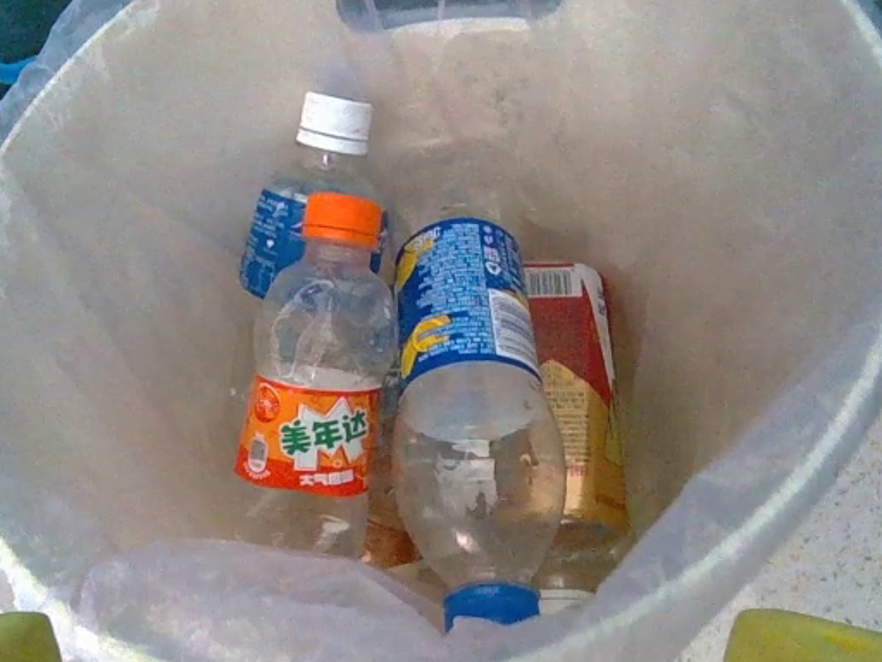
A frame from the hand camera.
Supposing the image were spun a quarter turn twice, would the orange-capped bottle at (317, 388) lie to the right or left of the blue-capped bottle at (472, 423)?
(A) left (B) right
Answer: (B) right
Someone named the side of the orange-capped bottle at (317, 388) that the blue-capped bottle at (472, 423) is on and got it wrong. Which side did they name, left or right?
(A) right (B) left
Answer: (B) left
